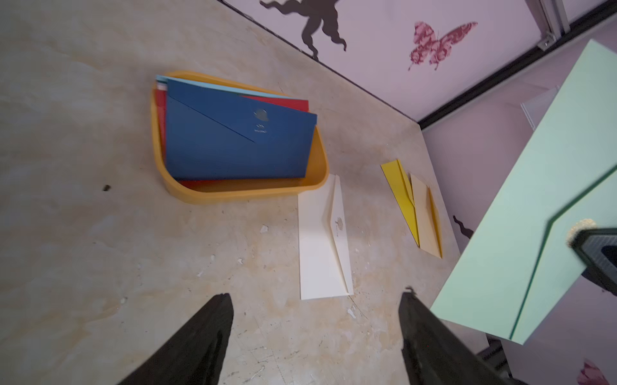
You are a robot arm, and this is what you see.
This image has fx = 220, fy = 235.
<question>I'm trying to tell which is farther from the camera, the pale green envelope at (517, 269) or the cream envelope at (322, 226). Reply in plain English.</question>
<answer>It would be the cream envelope.</answer>
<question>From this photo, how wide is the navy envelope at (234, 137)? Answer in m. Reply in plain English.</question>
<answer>I'd estimate 0.105 m.</answer>
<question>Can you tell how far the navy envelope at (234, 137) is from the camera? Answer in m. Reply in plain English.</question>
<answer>Its depth is about 0.285 m.</answer>
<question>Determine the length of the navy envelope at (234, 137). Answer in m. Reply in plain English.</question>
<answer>Roughly 0.212 m at its longest.</answer>
